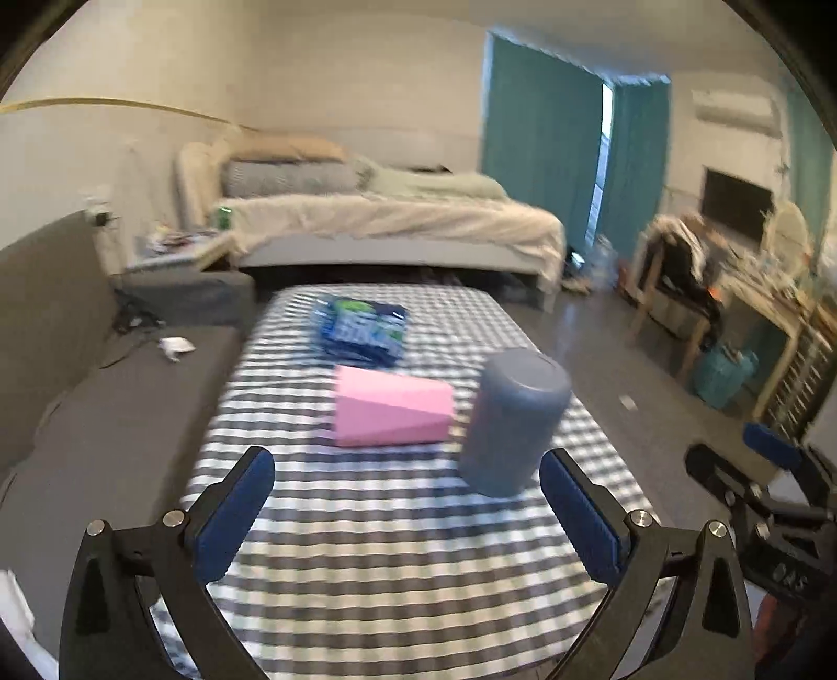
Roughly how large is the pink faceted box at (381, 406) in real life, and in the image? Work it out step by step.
True size ≈ 9.3 cm
Edges: (335, 405), (453, 408)
Size in pixels = sqrt((453 - 335)^2 + (408 - 405)^2) = 118 px
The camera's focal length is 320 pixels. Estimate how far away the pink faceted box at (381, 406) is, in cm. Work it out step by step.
Depth = focal length * true size / size in pixels = 320 * 9.3 / 118 = 25.2 cm
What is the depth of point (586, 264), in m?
2.685
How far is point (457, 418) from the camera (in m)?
0.308
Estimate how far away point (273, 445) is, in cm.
25.7
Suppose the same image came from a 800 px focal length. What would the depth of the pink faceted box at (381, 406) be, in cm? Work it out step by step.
Depth = focal length * true size / size in pixels = 800 * 9.3 / 118 = 63.1 cm
